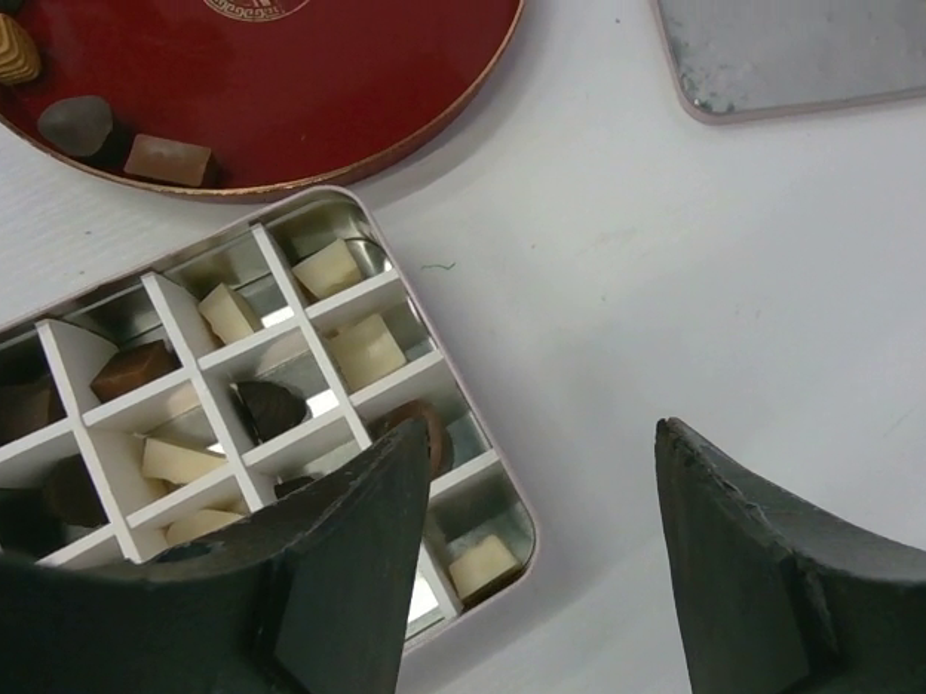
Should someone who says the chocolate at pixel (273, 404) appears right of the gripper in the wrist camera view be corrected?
Yes
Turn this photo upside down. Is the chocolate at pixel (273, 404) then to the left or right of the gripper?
Right
